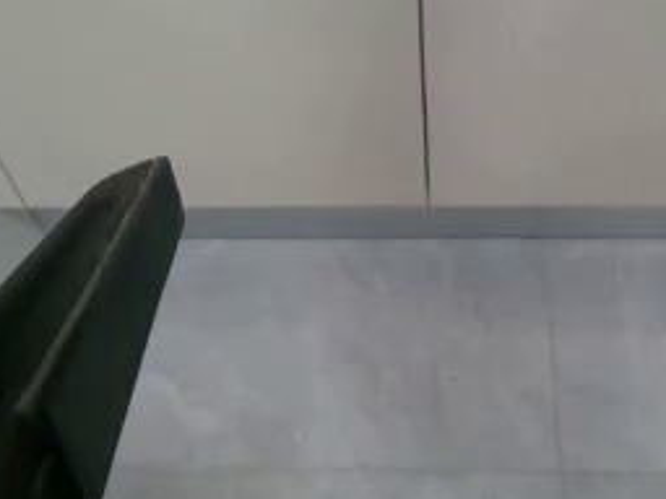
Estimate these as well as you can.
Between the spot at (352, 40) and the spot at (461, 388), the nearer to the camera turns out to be the spot at (352, 40).
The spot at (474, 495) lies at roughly 79.6 cm from the camera.
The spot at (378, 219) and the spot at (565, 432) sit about 32.4 cm from each other.
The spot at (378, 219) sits 98.7 cm from the camera.
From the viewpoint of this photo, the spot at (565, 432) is 82.0 cm away.
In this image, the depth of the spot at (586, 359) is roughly 86.7 cm.
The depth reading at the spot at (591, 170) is 80.4 cm.
